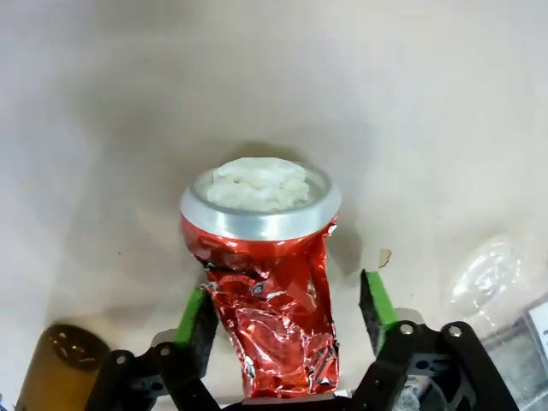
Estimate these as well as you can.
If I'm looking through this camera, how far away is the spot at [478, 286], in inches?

About 7.3 inches.

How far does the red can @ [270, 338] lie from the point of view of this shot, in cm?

About 11.5 centimeters.

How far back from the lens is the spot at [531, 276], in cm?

About 19.9 centimeters.

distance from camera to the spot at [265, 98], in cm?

About 10.8 centimeters.

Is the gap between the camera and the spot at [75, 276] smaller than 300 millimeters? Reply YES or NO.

YES.

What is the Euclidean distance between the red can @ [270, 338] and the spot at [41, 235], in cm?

About 11.7 centimeters.

